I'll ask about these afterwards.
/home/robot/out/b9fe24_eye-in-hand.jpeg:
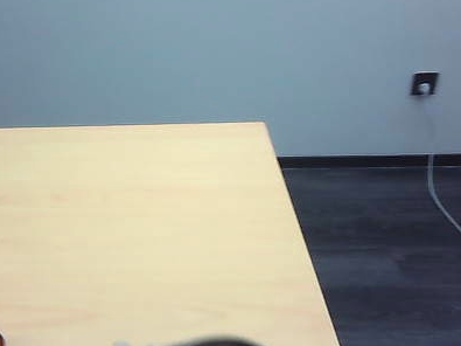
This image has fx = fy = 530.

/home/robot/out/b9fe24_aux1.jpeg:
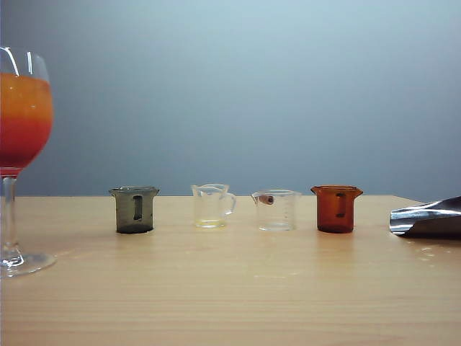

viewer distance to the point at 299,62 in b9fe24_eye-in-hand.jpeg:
6.2 ft
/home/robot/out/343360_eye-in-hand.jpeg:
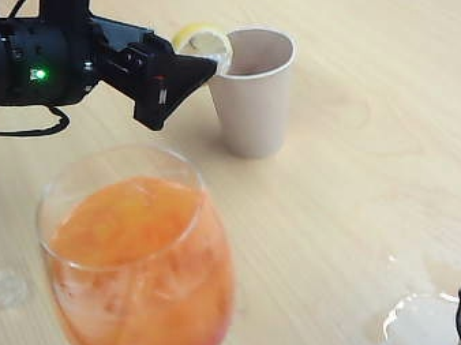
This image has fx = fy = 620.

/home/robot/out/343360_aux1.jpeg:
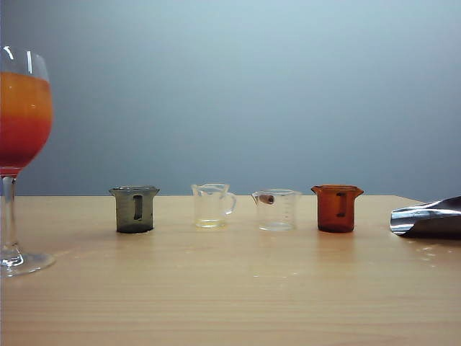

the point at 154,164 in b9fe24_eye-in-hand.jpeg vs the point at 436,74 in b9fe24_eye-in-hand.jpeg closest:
the point at 154,164 in b9fe24_eye-in-hand.jpeg
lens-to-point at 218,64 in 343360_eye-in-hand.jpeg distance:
1.6 ft
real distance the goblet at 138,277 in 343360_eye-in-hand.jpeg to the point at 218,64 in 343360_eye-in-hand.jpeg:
1.0 ft
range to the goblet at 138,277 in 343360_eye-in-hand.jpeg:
0.7 ft
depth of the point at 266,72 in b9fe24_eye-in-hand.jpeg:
6.2 ft
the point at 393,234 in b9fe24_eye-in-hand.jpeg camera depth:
6.0 ft
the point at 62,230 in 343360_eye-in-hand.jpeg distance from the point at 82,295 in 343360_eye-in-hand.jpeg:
0.1 ft
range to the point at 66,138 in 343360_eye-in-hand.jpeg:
1.9 ft
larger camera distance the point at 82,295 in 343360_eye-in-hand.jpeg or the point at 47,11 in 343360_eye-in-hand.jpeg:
the point at 47,11 in 343360_eye-in-hand.jpeg
